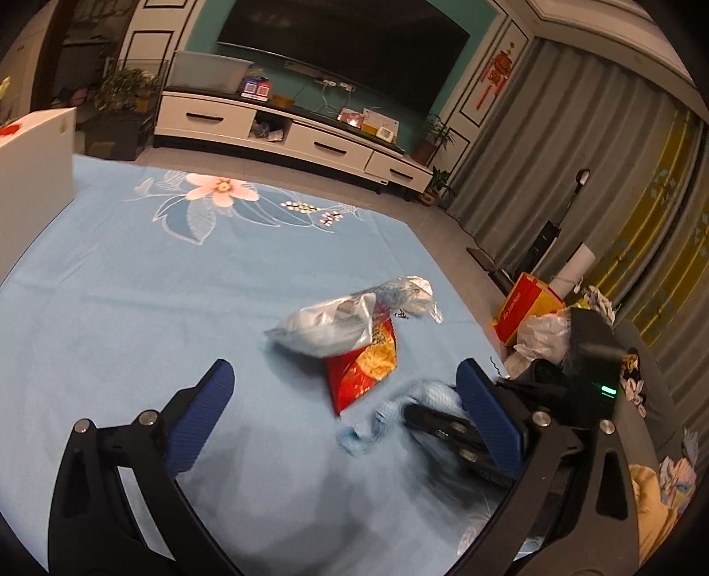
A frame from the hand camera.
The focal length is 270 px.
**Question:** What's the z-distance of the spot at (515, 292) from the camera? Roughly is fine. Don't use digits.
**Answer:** forty-six inches

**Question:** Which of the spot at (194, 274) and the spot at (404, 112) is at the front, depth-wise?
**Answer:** the spot at (194, 274)

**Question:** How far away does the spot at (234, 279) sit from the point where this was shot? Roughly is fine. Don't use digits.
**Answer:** nine inches

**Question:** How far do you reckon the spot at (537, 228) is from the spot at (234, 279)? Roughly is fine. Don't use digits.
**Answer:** ninety inches

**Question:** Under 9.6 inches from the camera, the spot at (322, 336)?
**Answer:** yes

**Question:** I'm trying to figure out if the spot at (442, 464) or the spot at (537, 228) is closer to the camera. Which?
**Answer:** the spot at (442, 464)

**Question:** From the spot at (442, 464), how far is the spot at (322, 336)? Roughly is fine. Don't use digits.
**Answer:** six inches

